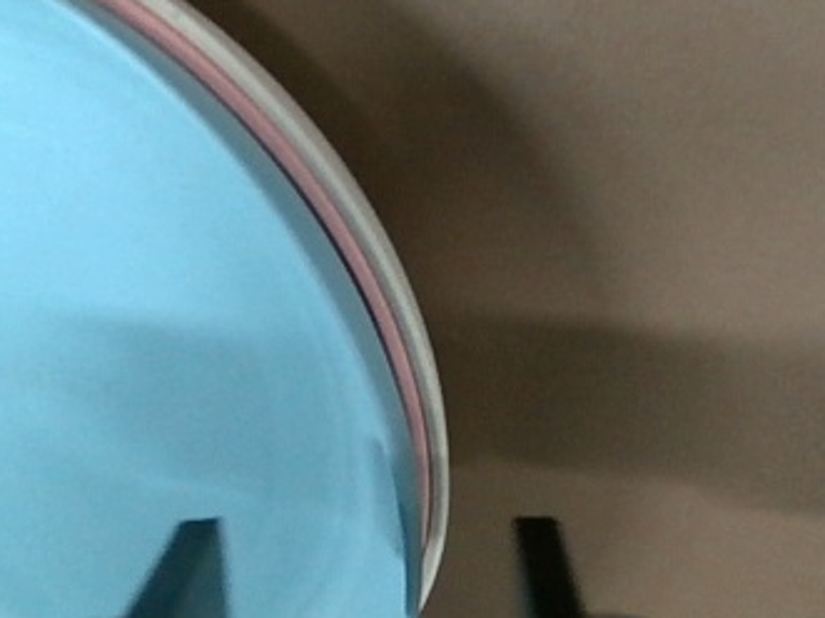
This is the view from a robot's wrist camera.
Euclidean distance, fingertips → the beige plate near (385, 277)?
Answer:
5.0 cm.
